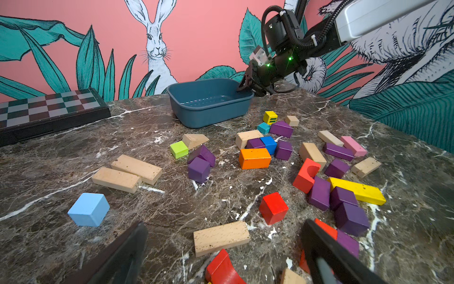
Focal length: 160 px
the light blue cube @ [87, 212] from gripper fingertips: 20.8 centimeters
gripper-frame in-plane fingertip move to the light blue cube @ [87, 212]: left by 17.3 centimeters / down by 8.3 centimeters
